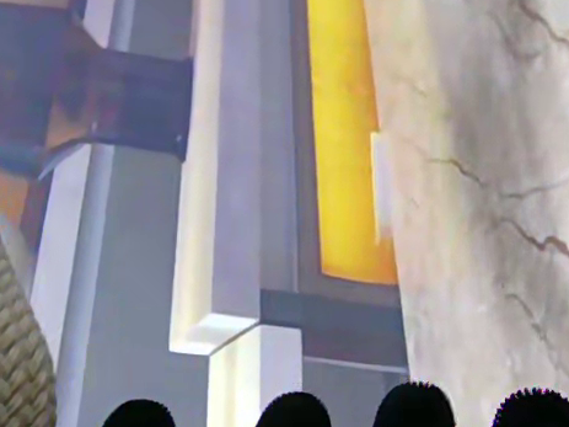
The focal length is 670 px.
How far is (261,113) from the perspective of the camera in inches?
24.36

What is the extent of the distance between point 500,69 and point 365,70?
11.89 inches

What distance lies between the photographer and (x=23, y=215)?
497 millimetres

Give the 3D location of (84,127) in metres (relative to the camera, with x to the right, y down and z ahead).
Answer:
(-0.168, -0.070, 0.560)

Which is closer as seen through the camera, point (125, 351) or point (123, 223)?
point (125, 351)

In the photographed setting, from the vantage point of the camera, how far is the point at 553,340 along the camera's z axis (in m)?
0.312

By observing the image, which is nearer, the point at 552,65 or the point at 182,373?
the point at 552,65

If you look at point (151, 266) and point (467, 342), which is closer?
point (467, 342)

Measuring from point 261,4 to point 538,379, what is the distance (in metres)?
0.499

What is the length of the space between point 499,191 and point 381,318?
0.182 m

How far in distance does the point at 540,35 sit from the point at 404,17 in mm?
254

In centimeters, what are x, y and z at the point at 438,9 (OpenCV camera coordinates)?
(10.6, -14.1, 50.4)

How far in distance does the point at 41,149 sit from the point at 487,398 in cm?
38.0

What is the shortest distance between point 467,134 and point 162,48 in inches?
12.50

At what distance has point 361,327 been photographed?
0.523 metres

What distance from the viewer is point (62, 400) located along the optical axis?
426mm

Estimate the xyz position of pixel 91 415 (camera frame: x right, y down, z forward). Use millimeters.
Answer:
(-128, 133, 424)

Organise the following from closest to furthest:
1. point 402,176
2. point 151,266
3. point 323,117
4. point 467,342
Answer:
1. point 467,342
2. point 151,266
3. point 402,176
4. point 323,117

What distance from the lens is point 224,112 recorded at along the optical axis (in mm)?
608

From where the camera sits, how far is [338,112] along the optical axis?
64.4cm

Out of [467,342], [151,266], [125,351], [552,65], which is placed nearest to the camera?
[552,65]

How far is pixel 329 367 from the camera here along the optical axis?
49.5 centimetres

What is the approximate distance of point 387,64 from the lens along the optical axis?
634 millimetres
